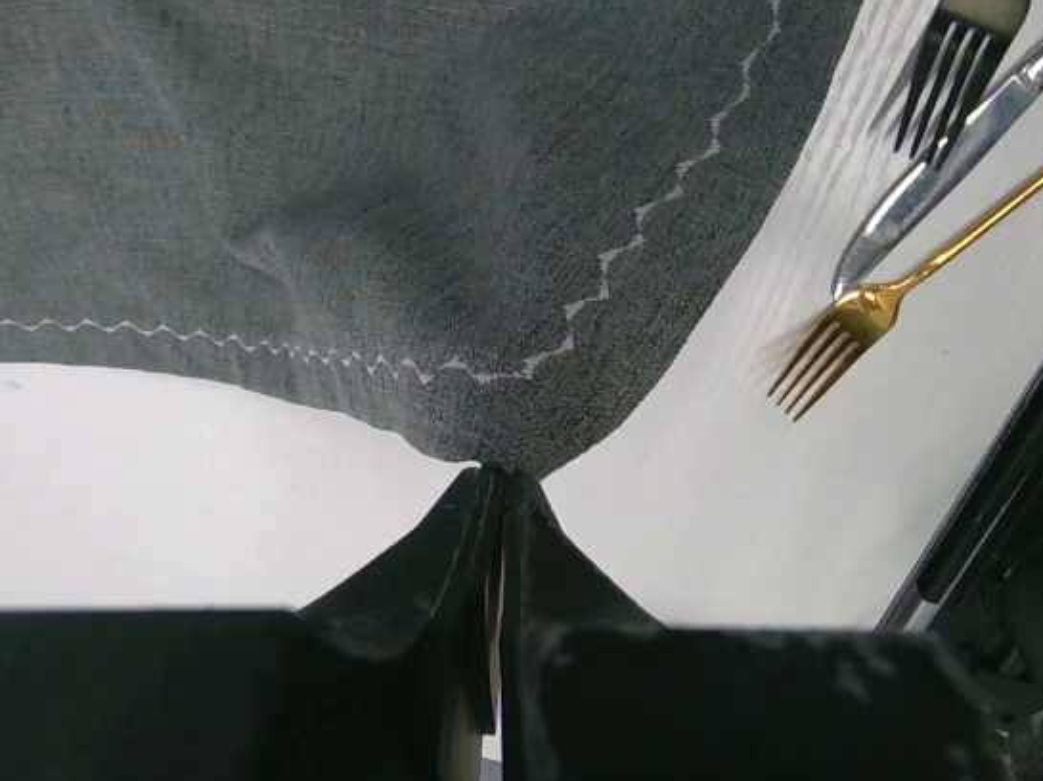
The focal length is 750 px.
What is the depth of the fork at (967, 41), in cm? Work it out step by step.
True size ≈ 2.7 cm
Edge pixels: (931, 21), (999, 59)
Size in pixels = √((999 - 931)² + (59 - 21)²) = 78 px
Distance from the camera = focal length × true size / size in pixels = 750 × 2.7 / 78 = 26.0 cm
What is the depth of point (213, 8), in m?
0.263
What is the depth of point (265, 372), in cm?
33.8
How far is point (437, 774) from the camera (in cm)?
6.1
